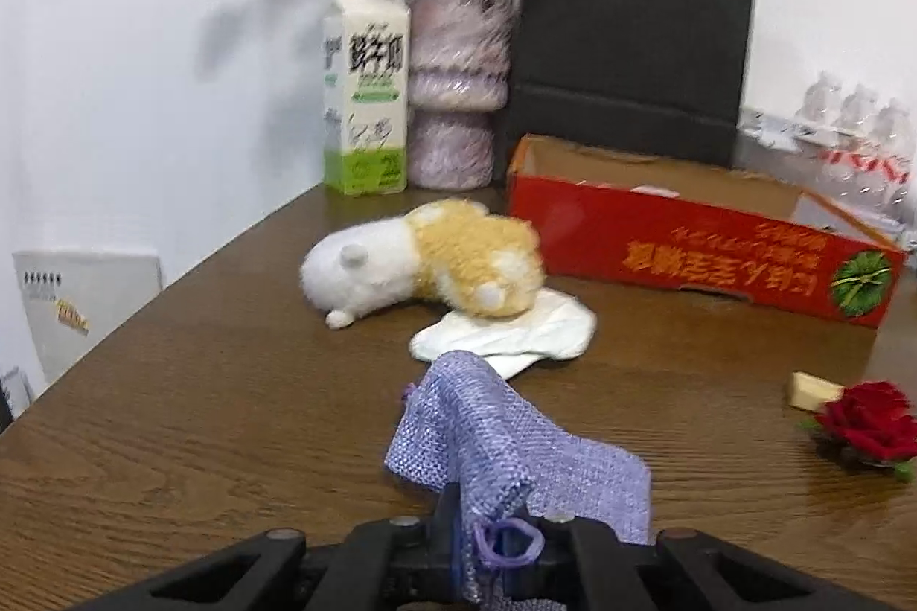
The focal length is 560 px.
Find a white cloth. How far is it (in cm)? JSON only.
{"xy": [507, 332], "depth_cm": 28.3}
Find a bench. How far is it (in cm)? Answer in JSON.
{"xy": [187, 443], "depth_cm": 20.8}
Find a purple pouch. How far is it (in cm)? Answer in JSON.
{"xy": [515, 451], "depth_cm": 13.0}
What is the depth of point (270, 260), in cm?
38.8
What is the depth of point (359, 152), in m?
0.539
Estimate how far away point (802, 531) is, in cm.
18.8
